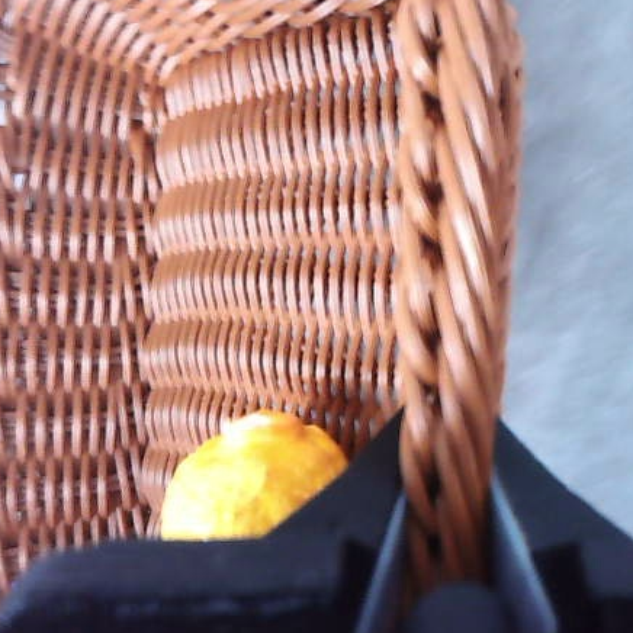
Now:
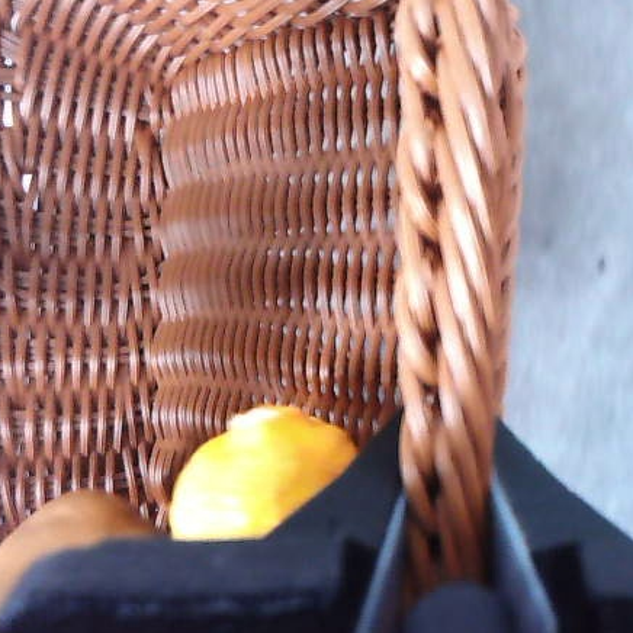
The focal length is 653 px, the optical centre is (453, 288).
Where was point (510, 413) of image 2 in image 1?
hidden
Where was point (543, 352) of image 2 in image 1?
hidden
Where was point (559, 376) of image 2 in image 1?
hidden
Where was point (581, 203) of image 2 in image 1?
hidden
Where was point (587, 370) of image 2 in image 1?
hidden
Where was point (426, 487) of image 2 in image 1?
on the gripper
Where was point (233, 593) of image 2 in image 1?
on the gripper
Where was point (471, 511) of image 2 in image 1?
on the gripper
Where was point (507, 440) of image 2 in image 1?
on the gripper
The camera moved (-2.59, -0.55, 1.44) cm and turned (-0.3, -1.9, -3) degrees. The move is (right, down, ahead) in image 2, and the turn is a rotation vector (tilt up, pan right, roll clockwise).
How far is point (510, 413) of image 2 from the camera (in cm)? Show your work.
In image 1: hidden, so can't triangulate
Depth by eye ≈ 25.9 cm
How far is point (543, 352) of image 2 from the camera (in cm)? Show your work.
In image 1: hidden, so can't triangulate
Depth by eye ≈ 25.5 cm
